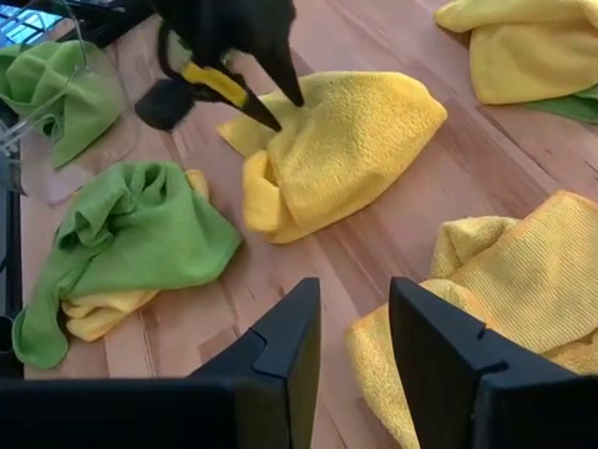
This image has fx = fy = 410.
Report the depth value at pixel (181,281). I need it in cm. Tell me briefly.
34.0 cm.
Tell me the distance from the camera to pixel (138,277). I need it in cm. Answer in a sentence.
That's 34.4 cm.
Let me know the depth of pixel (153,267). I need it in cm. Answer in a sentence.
The depth is 34.3 cm.
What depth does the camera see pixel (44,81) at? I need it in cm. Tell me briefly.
51.6 cm or so.
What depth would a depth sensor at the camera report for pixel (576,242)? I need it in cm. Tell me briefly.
Maybe 23.8 cm.
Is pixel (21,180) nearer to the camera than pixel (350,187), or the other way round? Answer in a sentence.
Pretty sure it's pixel (350,187).
